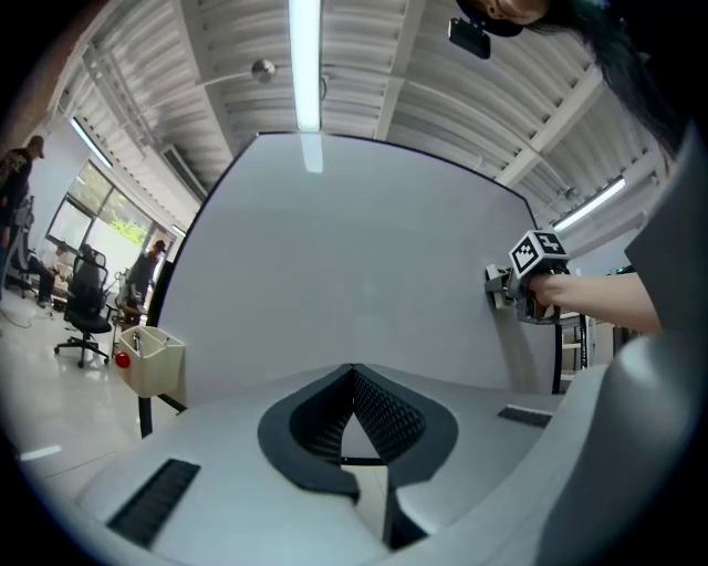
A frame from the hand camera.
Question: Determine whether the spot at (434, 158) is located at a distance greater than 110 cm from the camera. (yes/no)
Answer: no

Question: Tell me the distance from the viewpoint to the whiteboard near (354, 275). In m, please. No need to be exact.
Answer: around 0.33 m

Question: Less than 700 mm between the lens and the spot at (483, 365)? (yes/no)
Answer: yes

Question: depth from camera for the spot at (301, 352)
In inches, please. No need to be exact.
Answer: around 11 in

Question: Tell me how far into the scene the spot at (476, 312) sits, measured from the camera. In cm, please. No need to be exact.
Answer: around 34 cm

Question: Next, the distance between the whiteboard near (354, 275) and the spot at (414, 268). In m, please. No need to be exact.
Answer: around 0.13 m

